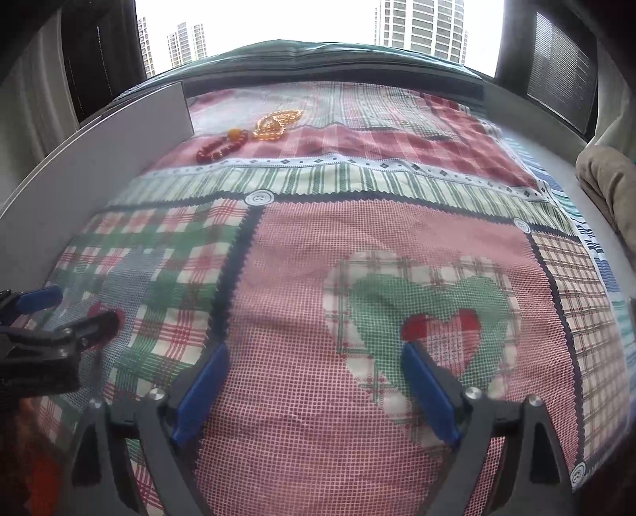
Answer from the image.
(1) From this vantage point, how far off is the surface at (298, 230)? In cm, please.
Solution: 15.8
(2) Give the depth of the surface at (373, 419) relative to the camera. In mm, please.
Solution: 89
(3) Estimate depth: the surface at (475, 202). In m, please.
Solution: 0.184
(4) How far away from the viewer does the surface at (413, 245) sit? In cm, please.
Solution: 14.8
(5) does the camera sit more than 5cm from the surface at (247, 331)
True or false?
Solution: true
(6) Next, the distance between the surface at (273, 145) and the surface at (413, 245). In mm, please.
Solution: 194
